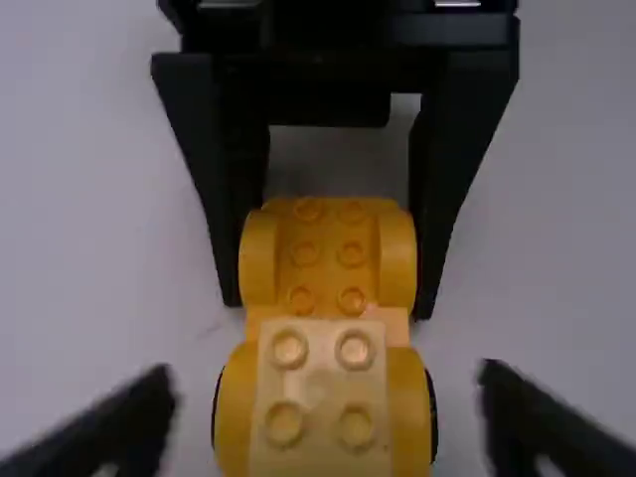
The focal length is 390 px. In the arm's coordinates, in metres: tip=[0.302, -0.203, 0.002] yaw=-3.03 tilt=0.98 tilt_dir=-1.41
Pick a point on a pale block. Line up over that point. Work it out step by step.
Pale block: at (323, 382)
Going straight down, the gripper lands at: (329, 385)
Error right in the picture ≈ -0.002 m
Error up in the picture ≈ 0.000 m
Picture right, in the arm's axes = (cos(yaw), sin(yaw)) = (cos(-3.03), sin(-3.03)) = (-0.994, -0.111)
Picture up, in the arm's axes = (-sin(yaw), cos(yaw)) = (0.111, -0.994)
Move = error right × picture right + error up × picture up = -0.002 × (-0.994, -0.111) + 0.000 × (0.111, -0.994) = (0.002, 0.000) m
Goal = tip + move = (0.302, -0.203) + (0.002, 0.000) = (0.304, -0.203) m
Length of the move = √(0.002² + 0.000²) = 0.002 m
Lined up before moving (within 0.02 m)? 0.002 < 0.02, so yes
